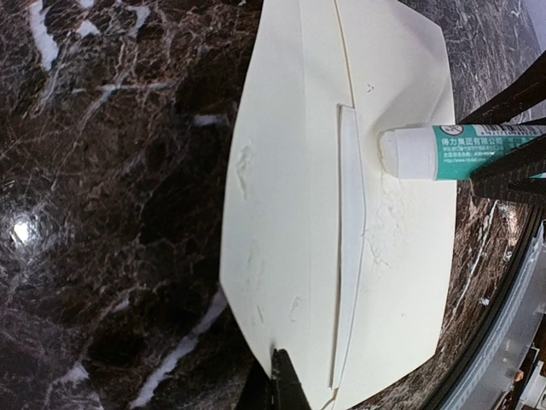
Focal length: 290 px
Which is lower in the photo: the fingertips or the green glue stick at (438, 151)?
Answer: The fingertips
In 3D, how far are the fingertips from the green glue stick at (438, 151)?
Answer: Around 98 millimeters
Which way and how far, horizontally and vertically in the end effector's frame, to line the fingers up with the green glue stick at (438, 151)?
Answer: Right: 63 millimeters and up: 66 millimeters
